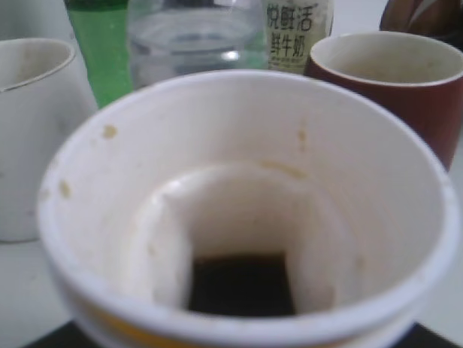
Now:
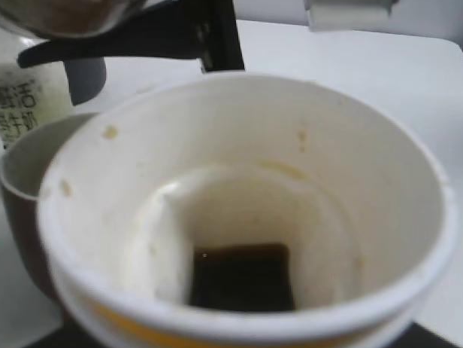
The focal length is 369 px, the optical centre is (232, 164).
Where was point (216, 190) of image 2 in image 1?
moved
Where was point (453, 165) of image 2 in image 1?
out of view
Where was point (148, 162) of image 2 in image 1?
moved
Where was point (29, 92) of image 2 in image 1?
[308, 16]
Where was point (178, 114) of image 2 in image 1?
moved
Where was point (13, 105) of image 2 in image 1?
[291, 27]
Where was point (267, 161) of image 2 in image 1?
moved
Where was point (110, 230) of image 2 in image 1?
moved
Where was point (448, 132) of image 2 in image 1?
out of view
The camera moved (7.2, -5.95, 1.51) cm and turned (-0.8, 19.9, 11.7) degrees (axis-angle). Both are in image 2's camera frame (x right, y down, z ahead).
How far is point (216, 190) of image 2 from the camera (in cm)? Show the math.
In image 1: it moved, so can't triangulate
Estimated depth ≈ 10.1 cm
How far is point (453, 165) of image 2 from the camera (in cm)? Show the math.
In image 1: out of view, so can't triangulate
Estimated depth ≈ 31.1 cm
